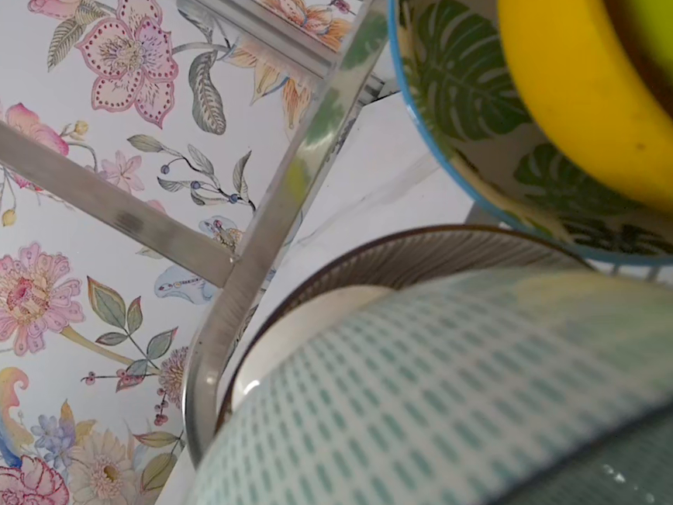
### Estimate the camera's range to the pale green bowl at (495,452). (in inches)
around 2.1 inches

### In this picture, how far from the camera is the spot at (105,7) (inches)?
around 25.3 inches

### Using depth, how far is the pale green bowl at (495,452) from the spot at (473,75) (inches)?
around 6.2 inches

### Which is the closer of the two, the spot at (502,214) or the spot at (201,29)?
the spot at (502,214)

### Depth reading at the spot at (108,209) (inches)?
around 6.1 inches

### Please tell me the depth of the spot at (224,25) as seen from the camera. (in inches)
around 27.5 inches

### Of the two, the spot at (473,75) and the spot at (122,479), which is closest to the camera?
the spot at (473,75)

